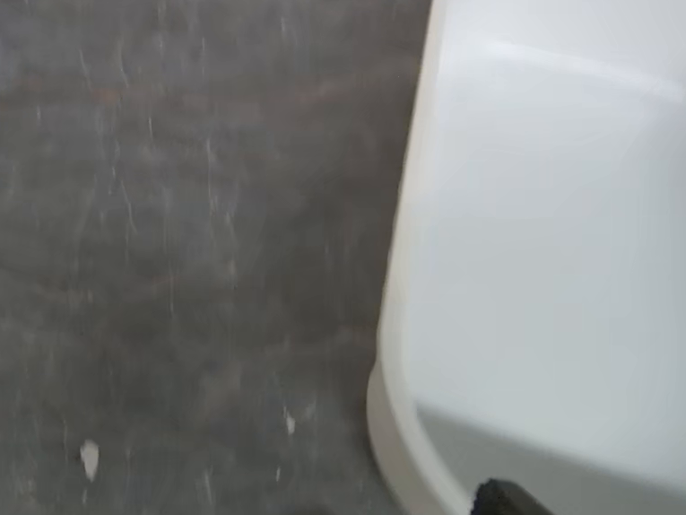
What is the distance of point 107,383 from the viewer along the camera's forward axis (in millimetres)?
217

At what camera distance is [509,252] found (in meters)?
0.28

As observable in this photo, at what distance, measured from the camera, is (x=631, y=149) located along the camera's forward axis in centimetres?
32.3

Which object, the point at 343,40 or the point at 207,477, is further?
the point at 343,40

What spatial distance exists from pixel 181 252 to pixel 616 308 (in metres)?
0.17

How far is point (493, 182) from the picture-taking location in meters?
0.30

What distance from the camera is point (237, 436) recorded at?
22.1cm

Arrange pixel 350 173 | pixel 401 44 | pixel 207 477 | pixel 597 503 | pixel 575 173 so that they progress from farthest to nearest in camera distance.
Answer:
pixel 401 44
pixel 575 173
pixel 350 173
pixel 597 503
pixel 207 477

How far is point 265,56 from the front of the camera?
309 mm

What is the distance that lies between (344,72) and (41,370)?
0.20 metres

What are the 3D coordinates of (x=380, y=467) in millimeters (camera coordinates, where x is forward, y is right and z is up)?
(228, 9, -67)

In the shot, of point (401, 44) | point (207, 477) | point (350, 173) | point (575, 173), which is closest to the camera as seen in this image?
point (207, 477)

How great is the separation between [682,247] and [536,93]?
0.290 feet

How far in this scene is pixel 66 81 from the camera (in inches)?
10.91

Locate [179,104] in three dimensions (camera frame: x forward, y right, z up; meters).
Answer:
(0.284, -0.081, 0.071)

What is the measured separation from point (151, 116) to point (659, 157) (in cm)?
23.7

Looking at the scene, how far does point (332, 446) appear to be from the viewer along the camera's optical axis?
228 millimetres

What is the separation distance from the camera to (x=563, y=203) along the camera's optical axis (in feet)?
0.98

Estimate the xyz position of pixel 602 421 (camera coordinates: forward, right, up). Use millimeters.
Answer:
(254, 86, -52)

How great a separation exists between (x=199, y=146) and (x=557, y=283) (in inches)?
6.25

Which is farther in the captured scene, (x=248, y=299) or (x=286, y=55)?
(x=286, y=55)

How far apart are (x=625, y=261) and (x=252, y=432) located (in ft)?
0.56

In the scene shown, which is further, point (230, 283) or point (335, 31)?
point (335, 31)
